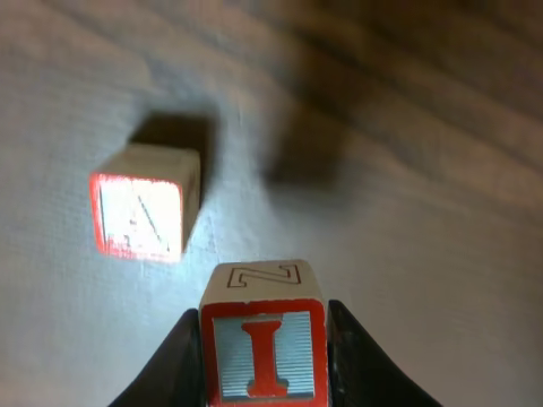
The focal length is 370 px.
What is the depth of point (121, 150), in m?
0.130
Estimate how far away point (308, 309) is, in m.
0.087
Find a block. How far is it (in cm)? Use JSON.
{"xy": [144, 187], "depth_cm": 11.2}
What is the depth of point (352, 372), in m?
0.069
